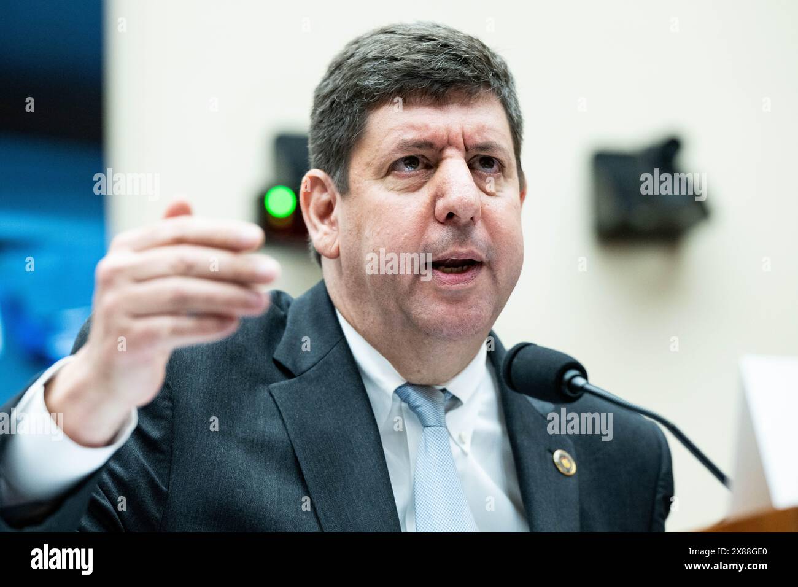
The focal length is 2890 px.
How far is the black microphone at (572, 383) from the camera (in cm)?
207.3
